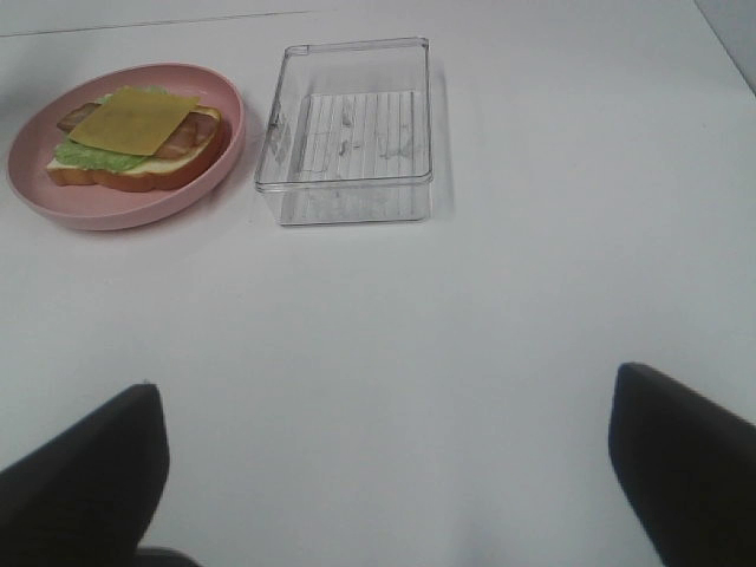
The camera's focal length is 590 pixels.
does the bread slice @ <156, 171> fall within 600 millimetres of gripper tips yes
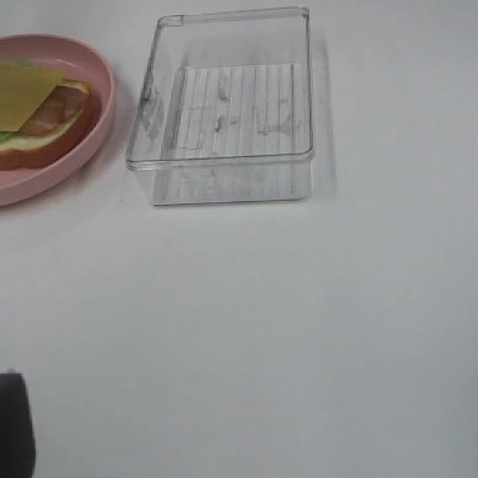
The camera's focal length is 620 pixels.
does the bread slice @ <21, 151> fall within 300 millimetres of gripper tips no
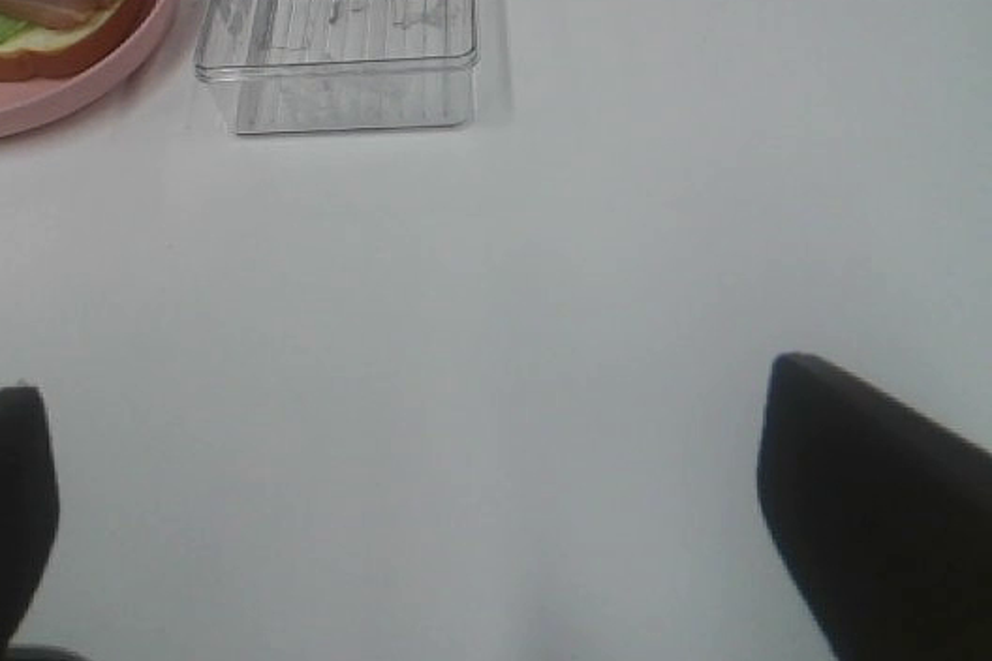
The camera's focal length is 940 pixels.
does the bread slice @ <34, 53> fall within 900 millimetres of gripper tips yes
